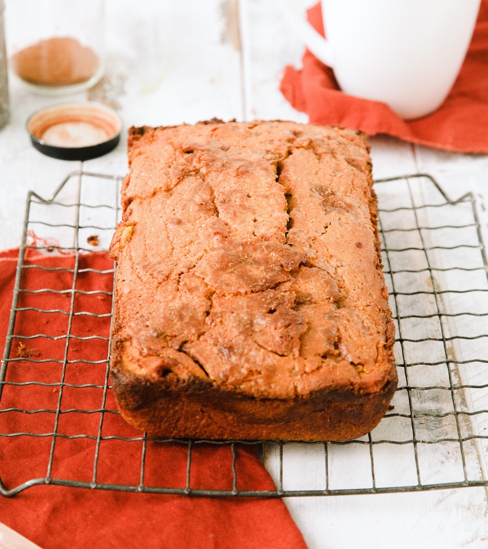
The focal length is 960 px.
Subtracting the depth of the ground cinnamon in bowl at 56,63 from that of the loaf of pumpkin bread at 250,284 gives -19.4 centimetres.
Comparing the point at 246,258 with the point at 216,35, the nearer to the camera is the point at 246,258.
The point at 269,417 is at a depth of 41.3 centimetres.
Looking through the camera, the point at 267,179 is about 46.9 centimetres away.
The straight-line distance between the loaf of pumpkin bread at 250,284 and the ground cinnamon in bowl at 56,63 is 27.0 centimetres.
